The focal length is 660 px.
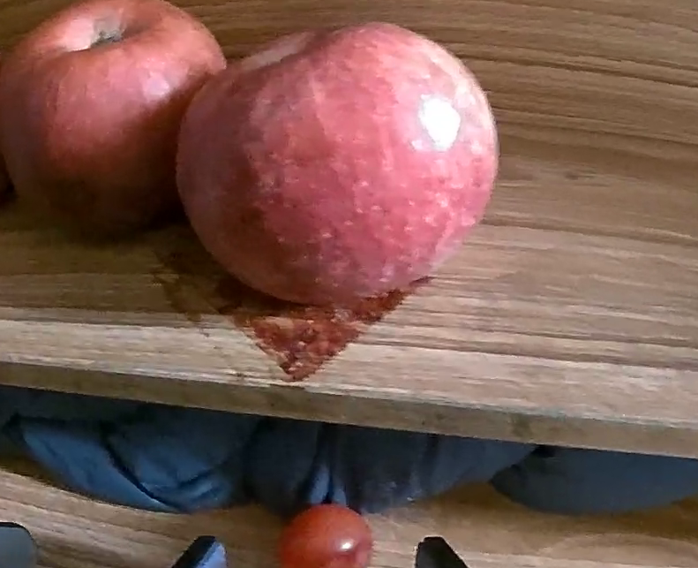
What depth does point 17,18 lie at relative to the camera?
7.43 inches

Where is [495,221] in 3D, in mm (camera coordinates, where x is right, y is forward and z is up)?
(37, 166, 17)

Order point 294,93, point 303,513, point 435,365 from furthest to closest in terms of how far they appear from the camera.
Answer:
point 303,513 > point 435,365 > point 294,93

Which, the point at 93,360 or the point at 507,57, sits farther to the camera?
the point at 507,57

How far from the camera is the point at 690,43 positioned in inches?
6.48

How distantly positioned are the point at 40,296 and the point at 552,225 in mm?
136

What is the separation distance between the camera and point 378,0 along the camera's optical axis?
178 millimetres

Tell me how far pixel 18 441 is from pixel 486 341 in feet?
0.49

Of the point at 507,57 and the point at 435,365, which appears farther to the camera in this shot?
the point at 507,57

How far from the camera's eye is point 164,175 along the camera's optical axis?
15.6 centimetres

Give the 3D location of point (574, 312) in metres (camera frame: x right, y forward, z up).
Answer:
(0.051, 0.143, -0.005)

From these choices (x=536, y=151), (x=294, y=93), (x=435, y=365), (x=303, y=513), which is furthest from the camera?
(x=536, y=151)

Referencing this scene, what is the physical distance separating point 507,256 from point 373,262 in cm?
4.5

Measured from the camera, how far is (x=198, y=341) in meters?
0.15

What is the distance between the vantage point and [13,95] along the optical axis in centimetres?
15.2

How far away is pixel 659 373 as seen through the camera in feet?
0.43

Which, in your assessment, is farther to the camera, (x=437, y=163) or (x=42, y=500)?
(x=42, y=500)

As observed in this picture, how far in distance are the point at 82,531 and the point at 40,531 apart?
16mm

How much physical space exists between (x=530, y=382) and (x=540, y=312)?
0.78 inches

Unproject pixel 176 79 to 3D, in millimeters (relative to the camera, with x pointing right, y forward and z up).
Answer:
(-41, 152, 51)

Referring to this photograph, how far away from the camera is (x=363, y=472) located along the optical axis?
0.540 feet

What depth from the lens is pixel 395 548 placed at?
0.570 feet

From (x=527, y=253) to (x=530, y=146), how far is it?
0.05 m
